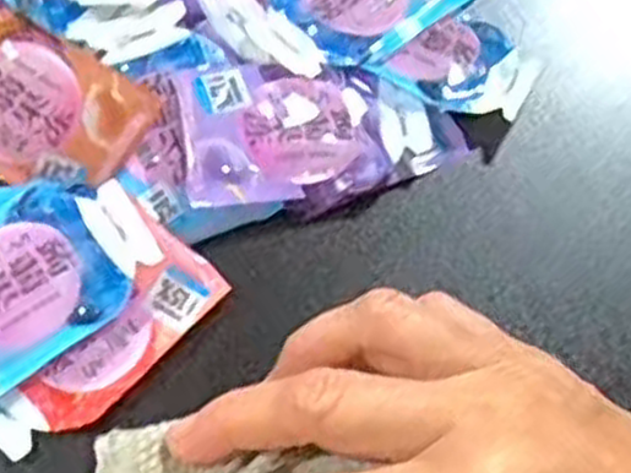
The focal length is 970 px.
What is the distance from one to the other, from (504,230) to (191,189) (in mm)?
1002

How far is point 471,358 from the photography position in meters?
0.256

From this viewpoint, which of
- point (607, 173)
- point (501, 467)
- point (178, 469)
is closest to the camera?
point (501, 467)

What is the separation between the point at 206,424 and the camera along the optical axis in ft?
0.866

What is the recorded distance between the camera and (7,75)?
0.304 metres

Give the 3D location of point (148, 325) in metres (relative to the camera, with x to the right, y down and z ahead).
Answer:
(-0.049, 0.026, 0.289)

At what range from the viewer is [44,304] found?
0.930 ft

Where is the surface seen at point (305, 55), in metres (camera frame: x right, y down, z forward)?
(-0.003, -0.059, 0.314)

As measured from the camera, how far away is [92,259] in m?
0.287

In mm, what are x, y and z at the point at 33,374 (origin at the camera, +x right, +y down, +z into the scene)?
(-82, 40, 284)

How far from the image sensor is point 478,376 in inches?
9.81

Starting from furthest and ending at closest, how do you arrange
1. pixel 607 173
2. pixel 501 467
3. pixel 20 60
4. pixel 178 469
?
pixel 607 173 → pixel 20 60 → pixel 178 469 → pixel 501 467

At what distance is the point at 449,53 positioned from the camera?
32.1cm

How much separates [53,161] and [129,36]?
4.8 centimetres

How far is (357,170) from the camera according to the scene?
30.7 centimetres

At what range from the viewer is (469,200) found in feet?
4.138

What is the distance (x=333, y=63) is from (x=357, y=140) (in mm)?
27

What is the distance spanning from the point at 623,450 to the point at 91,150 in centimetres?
17.8

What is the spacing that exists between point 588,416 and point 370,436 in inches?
2.26

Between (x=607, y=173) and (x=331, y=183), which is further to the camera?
(x=607, y=173)

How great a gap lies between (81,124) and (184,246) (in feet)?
0.167

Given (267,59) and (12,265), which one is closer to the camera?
(12,265)
